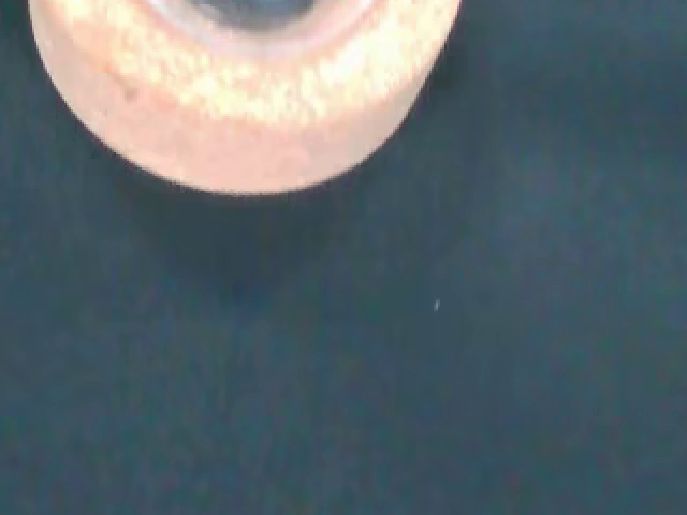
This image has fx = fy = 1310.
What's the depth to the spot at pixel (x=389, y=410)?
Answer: 23.8 cm
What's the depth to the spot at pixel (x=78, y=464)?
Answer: 22.4 cm
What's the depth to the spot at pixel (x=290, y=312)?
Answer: 24.0 cm
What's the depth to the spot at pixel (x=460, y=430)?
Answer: 23.9 cm
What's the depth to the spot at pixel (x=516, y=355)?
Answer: 24.6 cm
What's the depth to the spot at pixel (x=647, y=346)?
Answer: 25.2 cm
